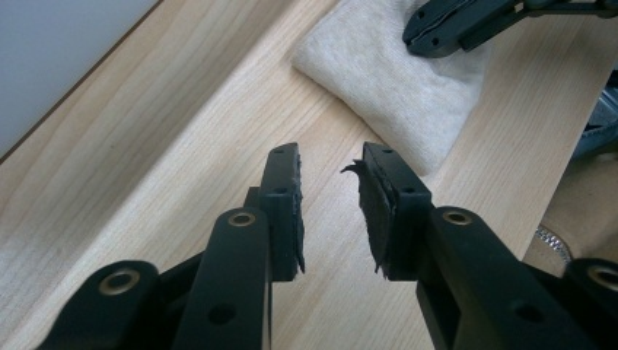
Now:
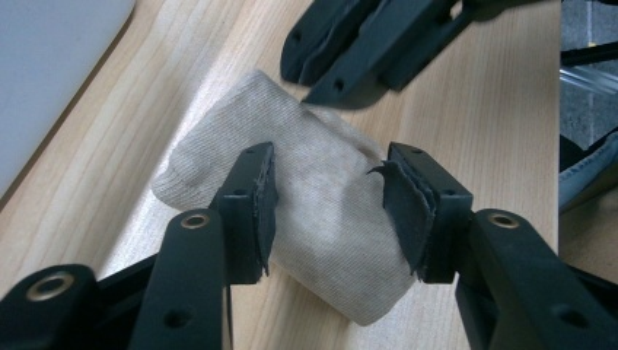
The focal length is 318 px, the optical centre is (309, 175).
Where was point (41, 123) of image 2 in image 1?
out of view
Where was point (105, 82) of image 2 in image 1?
out of view
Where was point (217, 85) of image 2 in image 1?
out of view
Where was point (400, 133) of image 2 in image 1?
hidden
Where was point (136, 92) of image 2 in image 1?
out of view
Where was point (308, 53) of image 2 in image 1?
moved
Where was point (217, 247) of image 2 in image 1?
on the gripper
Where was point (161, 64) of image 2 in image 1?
out of view
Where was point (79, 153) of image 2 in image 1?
out of view
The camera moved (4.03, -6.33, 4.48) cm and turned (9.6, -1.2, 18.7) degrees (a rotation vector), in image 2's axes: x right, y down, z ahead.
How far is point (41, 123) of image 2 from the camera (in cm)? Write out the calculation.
In image 1: out of view, so can't triangulate
Estimated depth ≈ 12.0 cm
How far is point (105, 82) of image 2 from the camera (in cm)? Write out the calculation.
In image 1: out of view, so can't triangulate
Estimated depth ≈ 14.1 cm
